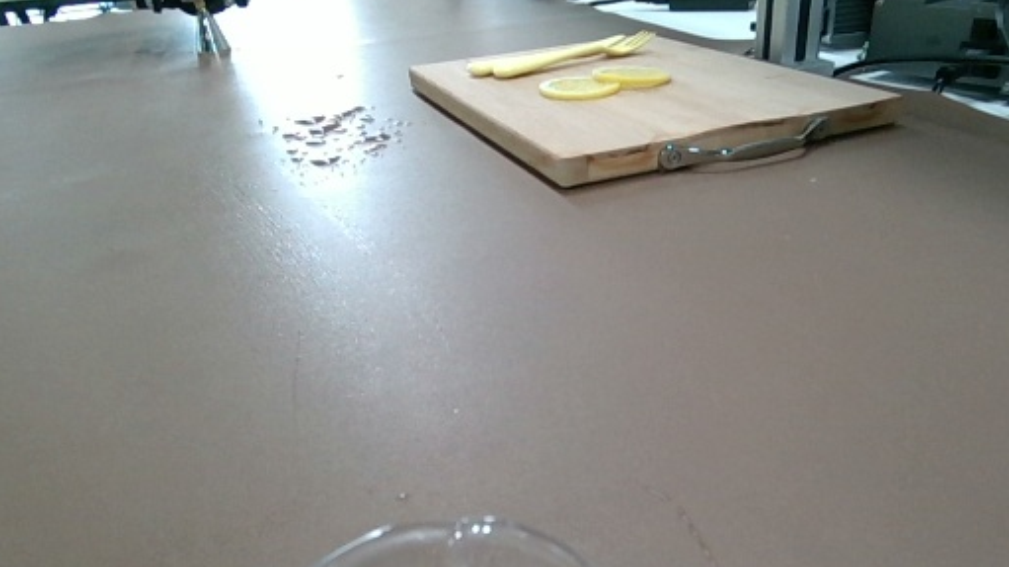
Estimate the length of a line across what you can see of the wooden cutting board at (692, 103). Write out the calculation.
Actual size ≈ 26.4 cm
Edge pixels: (472, 128), (861, 85)
Apparent size = sqrt((861 - 472)^2 + (128 - 85)^2) = 391 px
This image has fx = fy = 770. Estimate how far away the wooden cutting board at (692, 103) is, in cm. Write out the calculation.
Distance = focal length * actual size / apparent size = 770 * 26.4 / 391 = 52.0 cm
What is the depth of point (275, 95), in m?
0.697
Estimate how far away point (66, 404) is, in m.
0.272
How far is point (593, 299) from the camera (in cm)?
31.2
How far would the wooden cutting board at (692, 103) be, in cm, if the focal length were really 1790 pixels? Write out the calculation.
Distance = focal length * actual size / apparent size = 1790 * 26.4 / 391 = 120.9 cm
